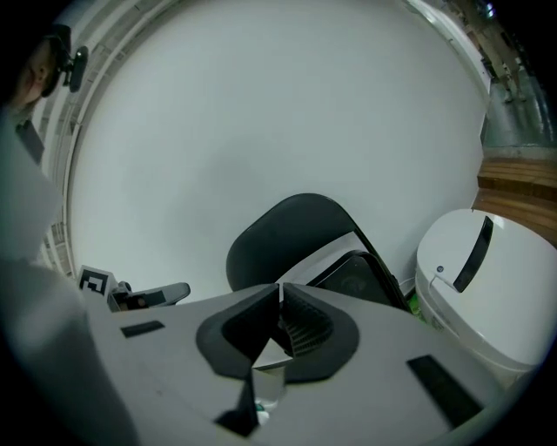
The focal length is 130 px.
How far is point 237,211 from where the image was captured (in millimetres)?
415

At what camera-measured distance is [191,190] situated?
1.315ft

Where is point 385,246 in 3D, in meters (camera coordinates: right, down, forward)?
(0.423, 0.103, 0.434)

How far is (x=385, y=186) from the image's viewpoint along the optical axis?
0.389 meters

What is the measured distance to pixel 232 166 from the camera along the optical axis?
38.6 centimetres

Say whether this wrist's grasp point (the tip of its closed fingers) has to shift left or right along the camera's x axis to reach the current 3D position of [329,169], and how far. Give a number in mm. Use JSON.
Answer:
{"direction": "right", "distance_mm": 167}

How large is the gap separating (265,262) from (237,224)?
156 millimetres

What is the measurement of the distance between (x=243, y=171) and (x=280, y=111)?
0.227 m

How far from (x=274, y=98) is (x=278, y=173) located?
25.8 centimetres

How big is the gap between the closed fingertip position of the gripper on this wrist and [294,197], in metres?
0.310

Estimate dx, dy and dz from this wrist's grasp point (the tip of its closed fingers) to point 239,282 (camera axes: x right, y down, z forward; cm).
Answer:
(-11.6, 14.5, 27.7)

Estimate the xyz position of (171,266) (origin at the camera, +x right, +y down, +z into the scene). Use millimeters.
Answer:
(-460, 198, 457)

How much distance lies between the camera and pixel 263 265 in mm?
388

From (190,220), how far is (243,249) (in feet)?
0.749

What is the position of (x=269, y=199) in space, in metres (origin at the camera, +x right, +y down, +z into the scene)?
(-0.029, -0.066, 0.406)

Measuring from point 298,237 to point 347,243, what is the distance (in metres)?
0.195

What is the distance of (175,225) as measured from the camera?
1.391 feet

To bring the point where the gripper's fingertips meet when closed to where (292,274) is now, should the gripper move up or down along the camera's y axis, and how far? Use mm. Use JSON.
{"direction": "down", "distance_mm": 144}

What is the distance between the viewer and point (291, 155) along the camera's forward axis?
37.8 centimetres

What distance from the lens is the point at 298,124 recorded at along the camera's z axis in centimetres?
35.6

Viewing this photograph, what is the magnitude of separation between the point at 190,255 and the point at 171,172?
0.321m

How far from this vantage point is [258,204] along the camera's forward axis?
410 mm
